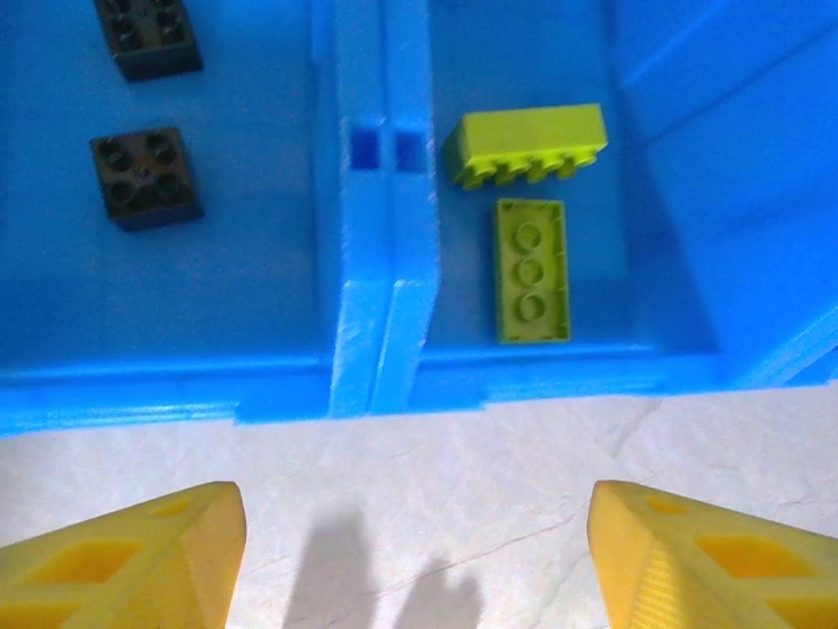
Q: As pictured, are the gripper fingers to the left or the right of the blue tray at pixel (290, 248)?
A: Right.
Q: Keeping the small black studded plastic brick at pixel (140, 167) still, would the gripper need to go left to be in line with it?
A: Yep.
